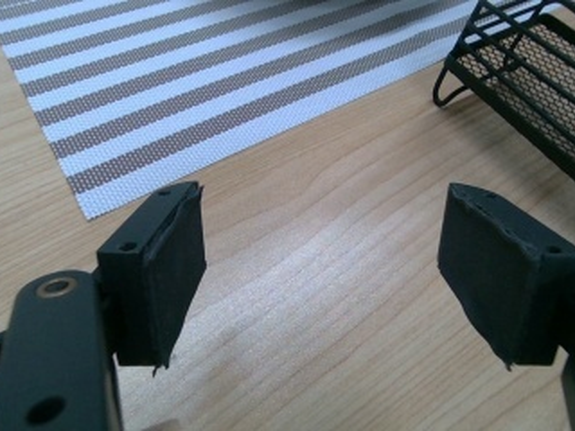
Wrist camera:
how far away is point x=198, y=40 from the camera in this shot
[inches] 9.0 inches
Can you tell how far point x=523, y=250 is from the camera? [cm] 7.2 centimeters
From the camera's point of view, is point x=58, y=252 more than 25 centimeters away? no
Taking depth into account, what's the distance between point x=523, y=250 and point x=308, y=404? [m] 0.094 meters
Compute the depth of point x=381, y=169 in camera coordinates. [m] 0.189 meters
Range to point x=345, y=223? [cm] 17.2 centimeters
